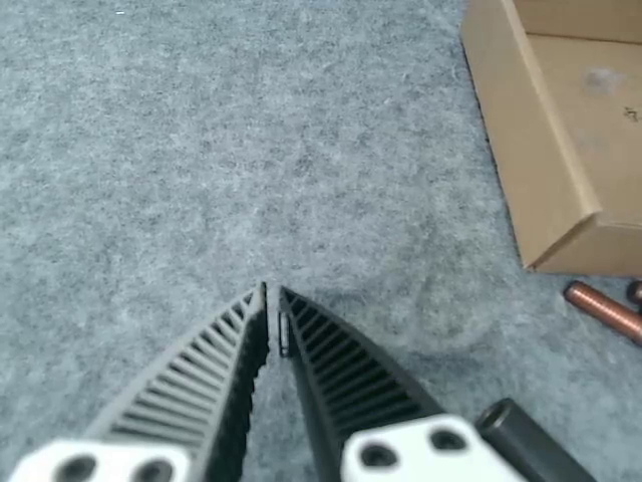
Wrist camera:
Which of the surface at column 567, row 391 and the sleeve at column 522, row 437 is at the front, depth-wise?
The sleeve at column 522, row 437.
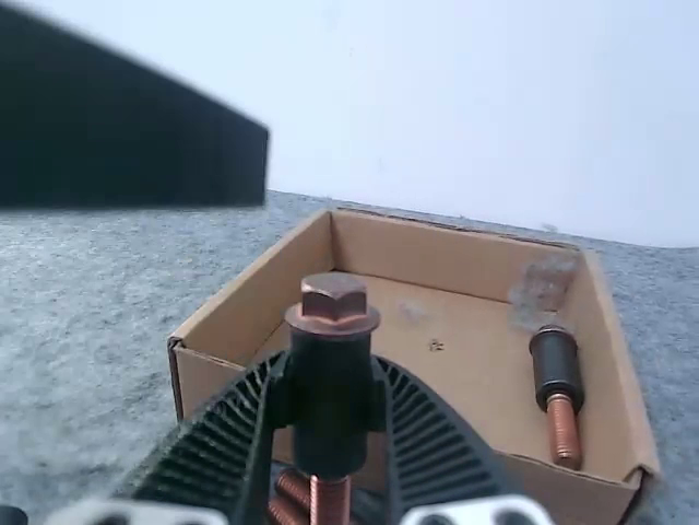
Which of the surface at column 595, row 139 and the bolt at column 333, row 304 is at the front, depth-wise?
The bolt at column 333, row 304.
